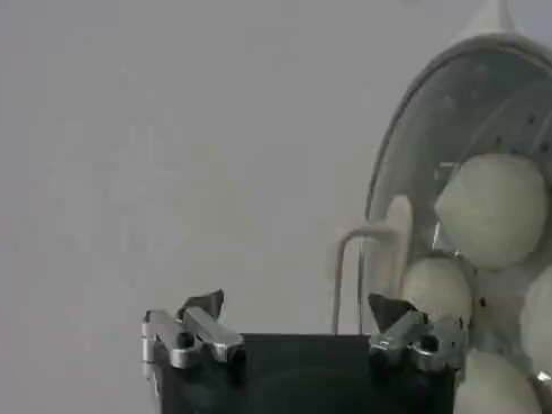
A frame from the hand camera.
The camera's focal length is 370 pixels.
Query: Camera distance of point 103,198, in mm? No need to be exact.
Result: 511 mm
Query: Work out how far point 164,134 is from the camera's viewpoint. I need it in mm. No need to be exact.
Result: 496 mm
Query: How far apart, point to point, are point 227,177 and point 355,280, in mm? No need to be exact.
Result: 238 mm
